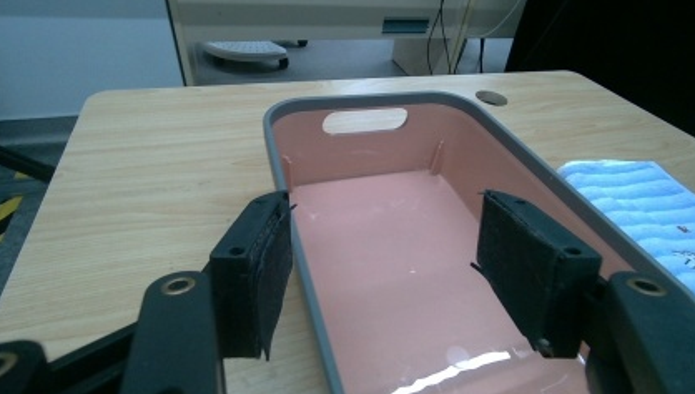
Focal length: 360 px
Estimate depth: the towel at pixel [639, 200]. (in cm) 36.3
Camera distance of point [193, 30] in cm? 127.6
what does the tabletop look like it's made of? wood or wood-look laminate
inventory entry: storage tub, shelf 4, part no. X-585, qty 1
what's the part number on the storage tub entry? the part number is X-585.
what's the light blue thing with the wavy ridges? a folded cloth or towel
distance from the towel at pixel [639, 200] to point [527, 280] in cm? 38.3
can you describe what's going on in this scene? a black two-fingered gripper is held over an empty pink bin with a grey rim, which sits on a light wood-look table. a blue ridged cloth lies to the right of the bin. behind the table there's a pale desk or panel with some cables hanging down and a wheeled base on the floor.
